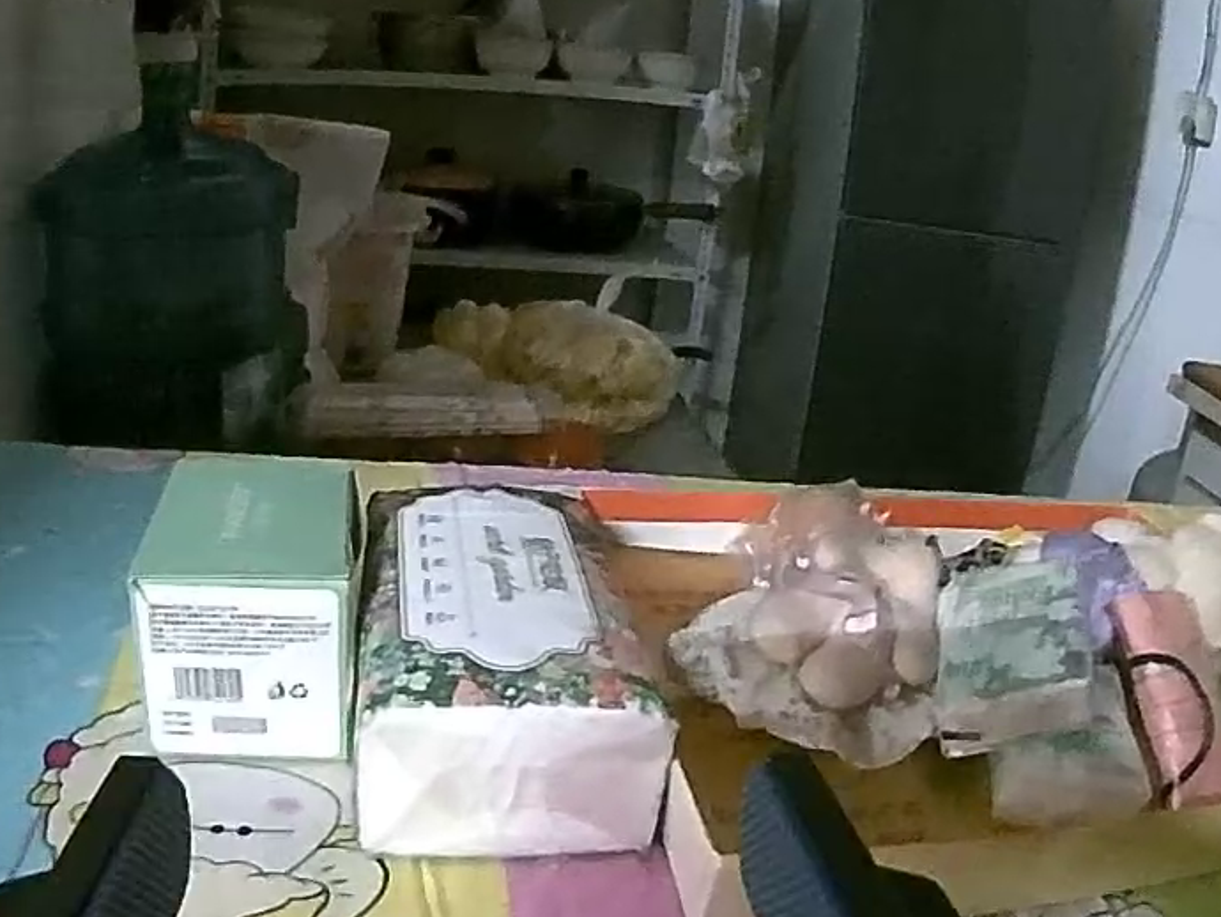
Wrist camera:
(1) To get the dark fridge located at (945, 176) out of the picture by the shortest sideways route, do I slide it right or left? Format: JSON
Solution: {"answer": "right"}
(2) If the mint green box located at (250, 609) were knocked straight sideways toward the closer of the photo's left and right edges, which edge would it head for, right or left? Format: JSON
Solution: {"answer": "left"}
